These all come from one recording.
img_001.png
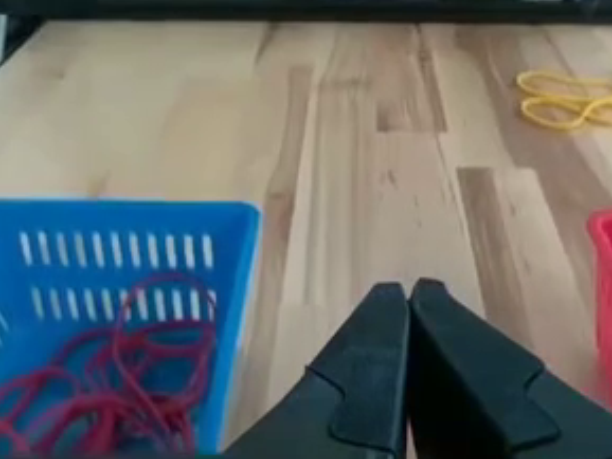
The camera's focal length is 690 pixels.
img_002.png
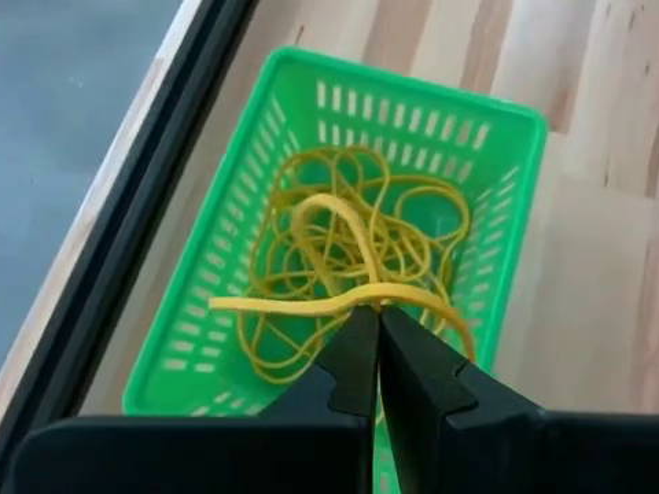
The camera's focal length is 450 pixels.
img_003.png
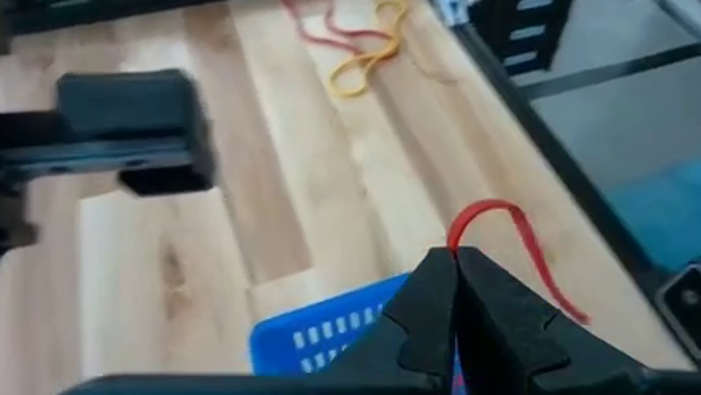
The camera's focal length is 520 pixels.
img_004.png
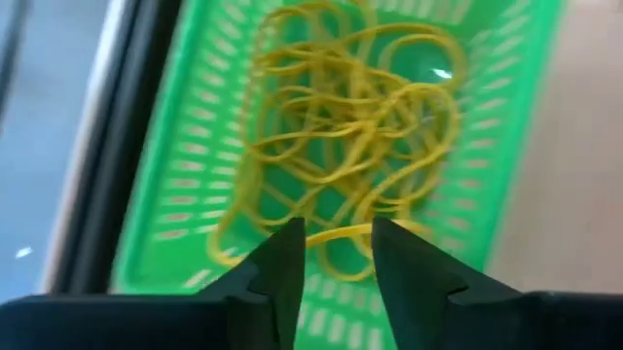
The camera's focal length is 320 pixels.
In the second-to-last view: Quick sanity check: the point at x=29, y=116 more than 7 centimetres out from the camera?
yes
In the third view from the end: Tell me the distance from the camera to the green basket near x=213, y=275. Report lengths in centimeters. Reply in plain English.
Looks like 17.8 centimetres.
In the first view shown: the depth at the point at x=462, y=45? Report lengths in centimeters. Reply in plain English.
51.7 centimetres, roughly.
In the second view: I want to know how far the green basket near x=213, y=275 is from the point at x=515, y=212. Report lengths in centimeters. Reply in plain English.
The distance is about 11.7 centimetres.
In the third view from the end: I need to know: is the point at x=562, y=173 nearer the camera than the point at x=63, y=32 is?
yes
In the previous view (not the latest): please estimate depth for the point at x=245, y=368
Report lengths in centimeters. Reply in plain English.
Estimated at 28.8 centimetres.
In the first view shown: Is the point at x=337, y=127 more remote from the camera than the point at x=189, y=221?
yes
